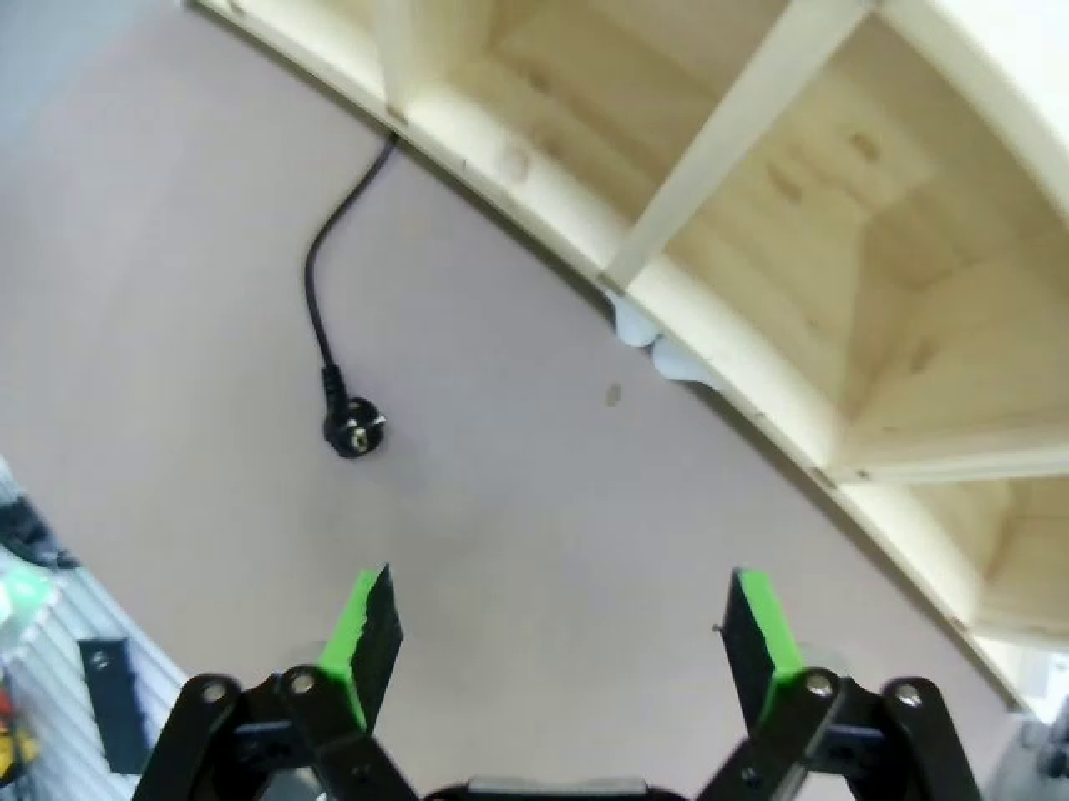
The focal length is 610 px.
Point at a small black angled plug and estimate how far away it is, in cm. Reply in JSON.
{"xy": [354, 421], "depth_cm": 36.0}
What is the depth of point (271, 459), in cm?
38.5
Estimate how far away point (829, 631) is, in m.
0.426
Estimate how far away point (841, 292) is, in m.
0.388
